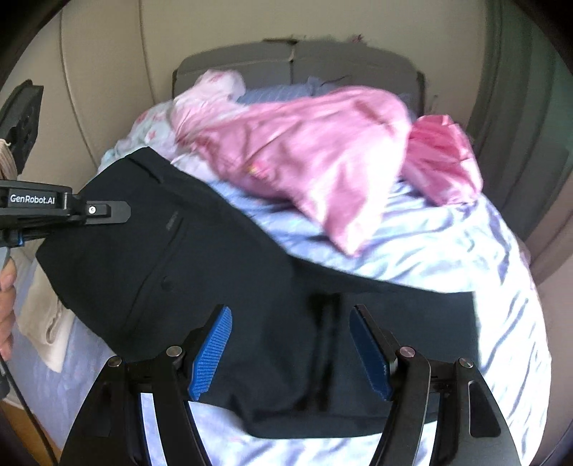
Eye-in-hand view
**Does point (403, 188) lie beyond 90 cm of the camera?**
no

